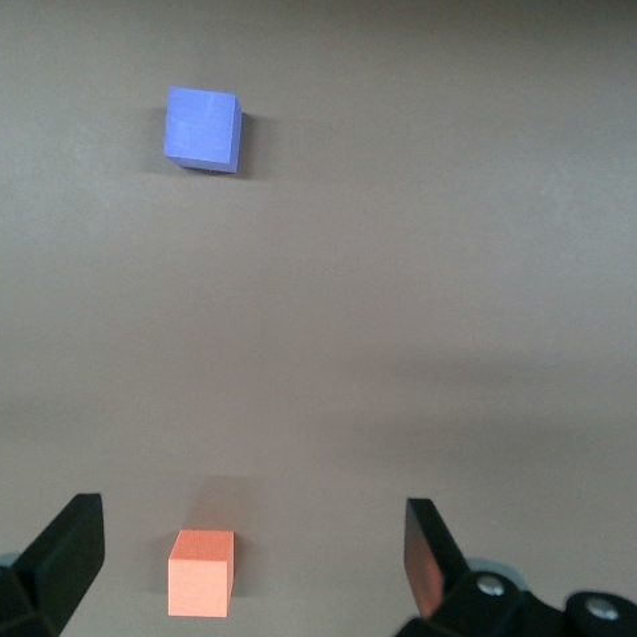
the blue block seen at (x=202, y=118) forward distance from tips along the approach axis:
32 centimeters.
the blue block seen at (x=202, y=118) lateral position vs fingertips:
7 centimeters left.
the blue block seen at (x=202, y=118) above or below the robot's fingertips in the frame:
Above.
